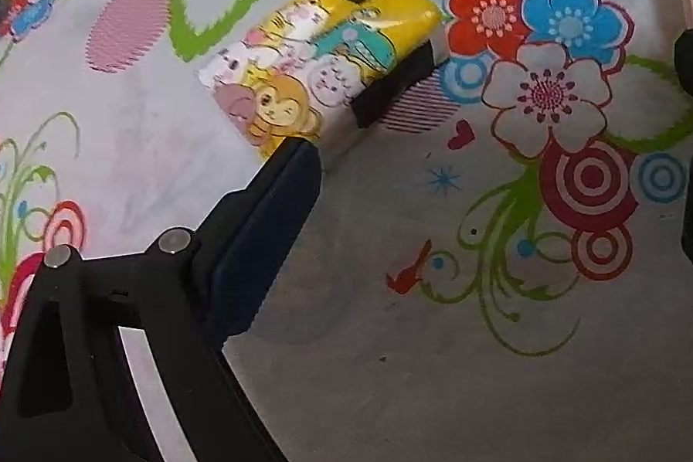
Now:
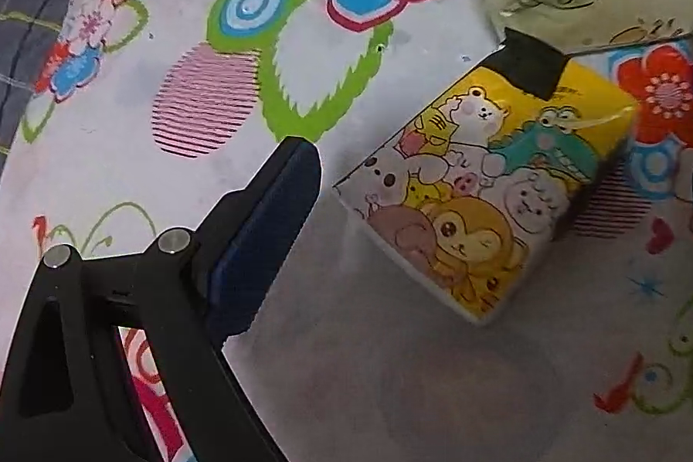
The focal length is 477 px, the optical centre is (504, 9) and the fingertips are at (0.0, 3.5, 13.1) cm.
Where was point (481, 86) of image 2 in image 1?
out of view
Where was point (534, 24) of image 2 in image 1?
out of view
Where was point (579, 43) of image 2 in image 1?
out of view
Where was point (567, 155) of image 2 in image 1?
[366, 46]
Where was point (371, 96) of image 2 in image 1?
[249, 17]
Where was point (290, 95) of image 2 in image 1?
[191, 20]
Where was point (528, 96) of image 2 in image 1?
[348, 2]
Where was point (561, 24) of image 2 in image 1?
out of view
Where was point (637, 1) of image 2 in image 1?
out of view
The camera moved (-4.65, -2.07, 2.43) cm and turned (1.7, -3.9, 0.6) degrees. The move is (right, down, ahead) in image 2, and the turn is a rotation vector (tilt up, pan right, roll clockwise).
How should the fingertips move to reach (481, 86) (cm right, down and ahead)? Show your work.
Same point in image 1: out of view, so can't triangulate
Depth by eye ≈ 13.2 cm
Right of the camera = (x − centre x) × depth / focal length = (481 − 504) × 13.2 / 477 = -0.6 cm
Down from the camera = (y − centre y) × depth / focal length = (86 − 9) × 13.2 / 477 = 2.1 cm
Offset = (right, down, depth) − fingertips = (-0.6, 2.1, 13.2) − (0.0, 3.5, 13.1) = (-0.6, -1.4, 0.1) cm
If I closed now, would that point be between the fingertips? maybe
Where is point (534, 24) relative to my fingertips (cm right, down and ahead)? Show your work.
Same point in image 1: out of view, so can't triangulate
Depth by eye ≈ 14.3 cm
Right of the camera = (x − centre x) × depth / focal length = (534 − 504) × 14.3 / 477 = 0.9 cm
Down from the camera = (y − centre y) × depth / focal length = (24 − 9) × 14.3 / 477 = 0.4 cm
Offset = (right, down, depth) − fingertips = (0.9, 0.4, 14.3) − (0.0, 3.5, 13.1) = (0.9, -3.1, 1.2) cm
If I closed now, would that point be between the fingertips? no
